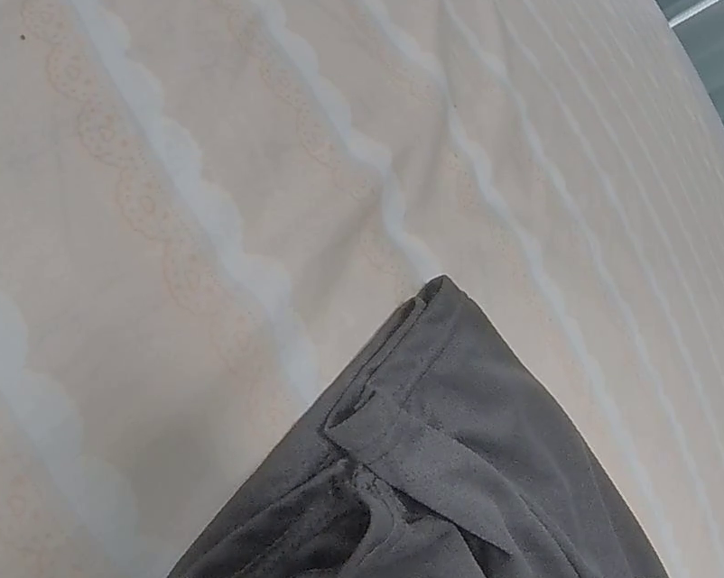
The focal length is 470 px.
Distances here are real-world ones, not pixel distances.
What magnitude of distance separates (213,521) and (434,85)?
237mm

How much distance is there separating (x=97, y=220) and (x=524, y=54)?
329mm

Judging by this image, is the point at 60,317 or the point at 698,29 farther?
the point at 698,29

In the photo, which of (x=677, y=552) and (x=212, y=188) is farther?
(x=677, y=552)

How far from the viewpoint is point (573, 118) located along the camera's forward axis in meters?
0.352

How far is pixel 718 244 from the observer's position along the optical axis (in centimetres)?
53.3

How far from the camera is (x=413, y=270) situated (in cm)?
20.1

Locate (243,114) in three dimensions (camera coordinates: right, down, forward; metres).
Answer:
(-0.046, -0.068, 0.179)

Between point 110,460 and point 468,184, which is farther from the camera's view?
point 468,184

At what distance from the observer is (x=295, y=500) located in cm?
13.1

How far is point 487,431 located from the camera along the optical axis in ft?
0.587

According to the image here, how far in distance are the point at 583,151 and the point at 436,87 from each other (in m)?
0.158

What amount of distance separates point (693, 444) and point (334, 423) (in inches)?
13.46

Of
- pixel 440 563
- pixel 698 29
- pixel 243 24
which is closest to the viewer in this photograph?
pixel 440 563

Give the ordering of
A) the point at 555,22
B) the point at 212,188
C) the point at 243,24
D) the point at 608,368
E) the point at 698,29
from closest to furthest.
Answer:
the point at 212,188, the point at 243,24, the point at 608,368, the point at 555,22, the point at 698,29

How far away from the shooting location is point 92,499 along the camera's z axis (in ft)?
0.361

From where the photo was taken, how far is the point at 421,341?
17.2cm

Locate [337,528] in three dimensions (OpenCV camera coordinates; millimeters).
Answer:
(-9, 73, 133)

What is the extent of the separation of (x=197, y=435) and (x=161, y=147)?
0.318ft

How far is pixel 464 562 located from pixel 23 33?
242mm

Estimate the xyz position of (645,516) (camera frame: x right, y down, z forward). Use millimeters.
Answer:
(186, 145, 250)

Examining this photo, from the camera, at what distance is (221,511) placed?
0.127m

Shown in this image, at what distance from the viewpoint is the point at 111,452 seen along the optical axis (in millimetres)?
117
